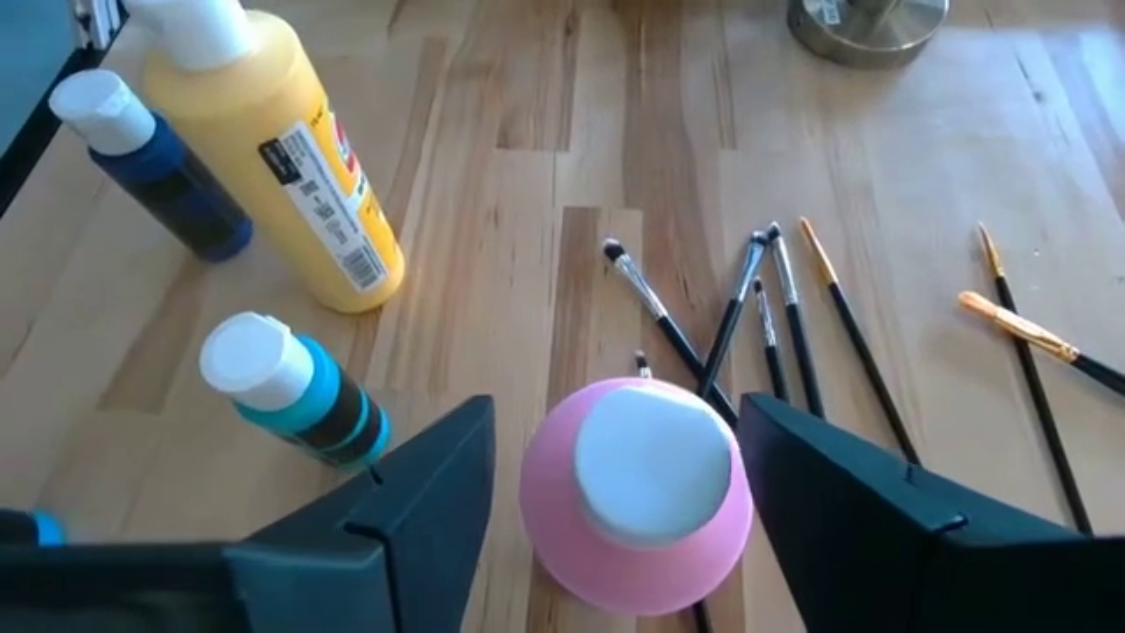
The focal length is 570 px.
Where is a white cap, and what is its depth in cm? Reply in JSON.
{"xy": [255, 361], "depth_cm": 17.2}
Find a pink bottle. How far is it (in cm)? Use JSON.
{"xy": [635, 489], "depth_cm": 9.3}
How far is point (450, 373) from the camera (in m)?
0.275
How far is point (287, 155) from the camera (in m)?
0.192
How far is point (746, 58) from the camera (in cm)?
37.3
